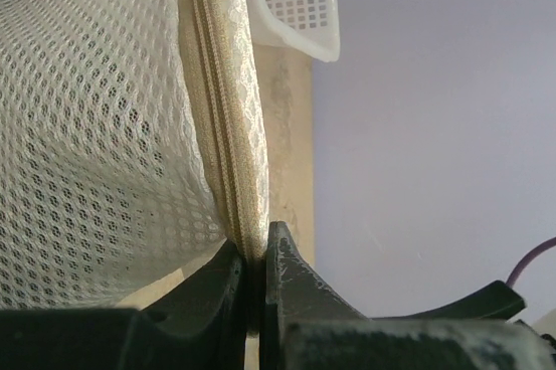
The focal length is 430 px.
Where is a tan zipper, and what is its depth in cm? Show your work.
Location: (203, 23)
Edge pixels: (189, 93), (235, 86)
Size in pixels = √((235 - 189)² + (93 - 86)²) = 47 px
Actual size ≈ 1.2 cm
Depth = focal length · actual size / size in pixels = 430 · 1.2 / 47 = 11.0 cm
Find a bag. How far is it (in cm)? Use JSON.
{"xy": [61, 154], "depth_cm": 11.8}
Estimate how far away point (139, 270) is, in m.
0.133
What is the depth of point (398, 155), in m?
0.740
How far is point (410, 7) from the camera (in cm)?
77.8
